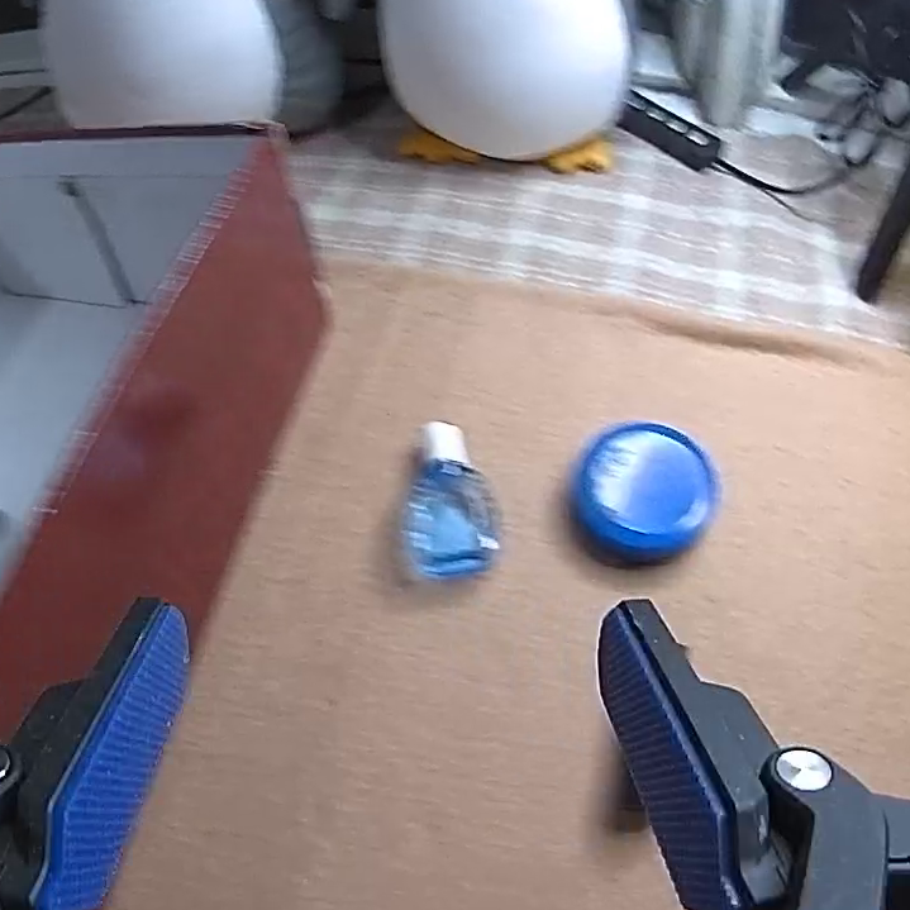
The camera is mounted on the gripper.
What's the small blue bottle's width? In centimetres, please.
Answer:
~2.9 cm
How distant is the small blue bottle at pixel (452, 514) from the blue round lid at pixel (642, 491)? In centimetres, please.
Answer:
~6.5 cm
